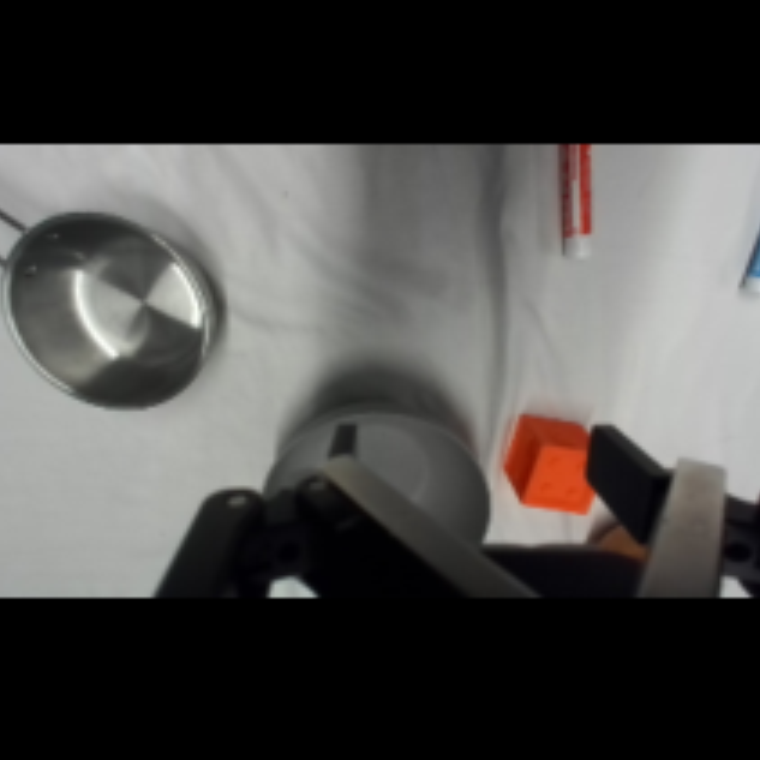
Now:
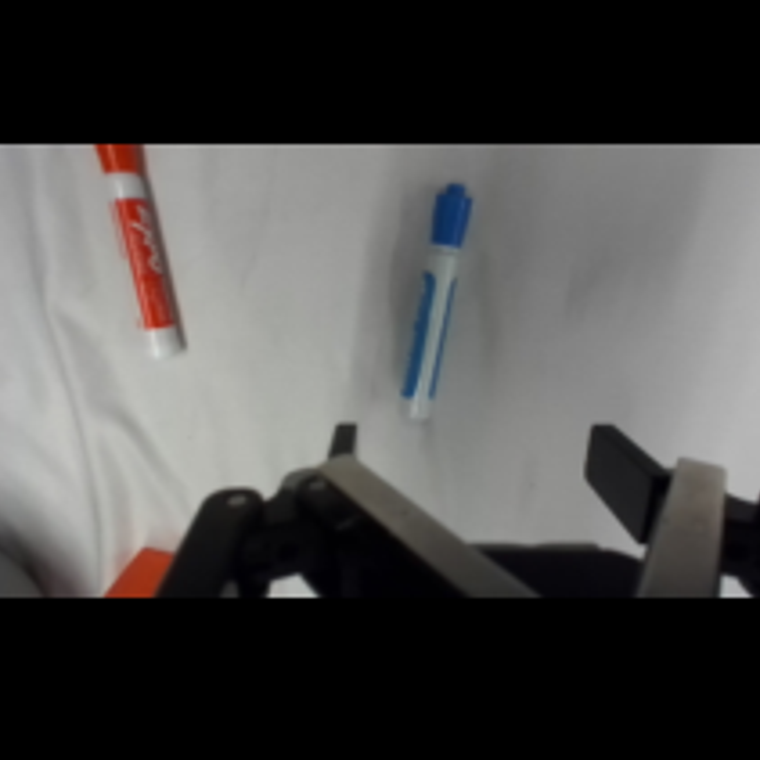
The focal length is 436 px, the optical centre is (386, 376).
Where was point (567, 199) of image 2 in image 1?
out of view
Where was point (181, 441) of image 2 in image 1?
[569, 327]
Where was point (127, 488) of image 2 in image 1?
[522, 366]
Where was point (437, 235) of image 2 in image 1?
out of view
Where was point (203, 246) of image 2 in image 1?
[618, 172]
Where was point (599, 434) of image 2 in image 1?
on the gripper
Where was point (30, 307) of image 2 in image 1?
[479, 227]
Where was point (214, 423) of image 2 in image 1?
[596, 312]
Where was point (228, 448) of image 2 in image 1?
[603, 331]
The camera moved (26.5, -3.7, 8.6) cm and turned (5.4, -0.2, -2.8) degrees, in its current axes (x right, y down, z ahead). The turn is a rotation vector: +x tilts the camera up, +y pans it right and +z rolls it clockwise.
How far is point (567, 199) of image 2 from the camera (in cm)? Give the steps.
Same point in image 1: out of view, so can't triangulate
Estimated depth ≈ 22.5 cm
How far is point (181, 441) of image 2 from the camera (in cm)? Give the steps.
Same point in image 1: (569, 327)
Lens distortion: small
Corrected for the turn = (569, 327) rotated by (-5.4, 0.2, 2.8) degrees = (571, 377)
Disparity in x = 571 - 181 = 390 px
Pixels from centre = 571 - 386 = 185 px
Depth = (focal length × move right - pixels from centre × move ahead) / disparity = (436 × 26.5 - 185 × 8.6) / 390 = (11554 - 1591) / 390 = 9963 / 390 = 25.5 cm
